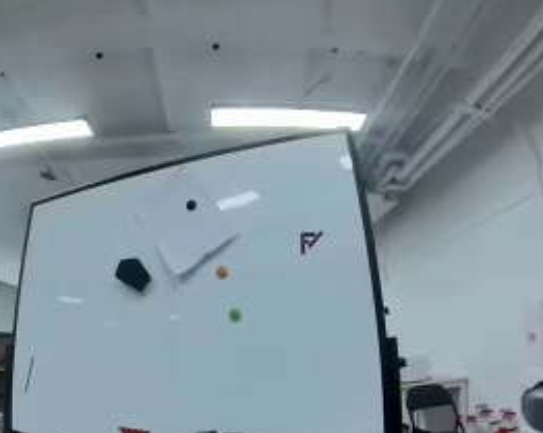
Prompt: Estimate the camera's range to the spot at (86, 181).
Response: 4.03 meters.

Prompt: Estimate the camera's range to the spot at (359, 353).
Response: 0.66 meters.

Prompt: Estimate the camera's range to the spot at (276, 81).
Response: 3.29 meters.

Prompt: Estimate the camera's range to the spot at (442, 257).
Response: 3.47 meters.

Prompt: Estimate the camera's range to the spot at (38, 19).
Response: 2.20 meters.

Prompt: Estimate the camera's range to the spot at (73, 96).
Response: 3.01 meters.

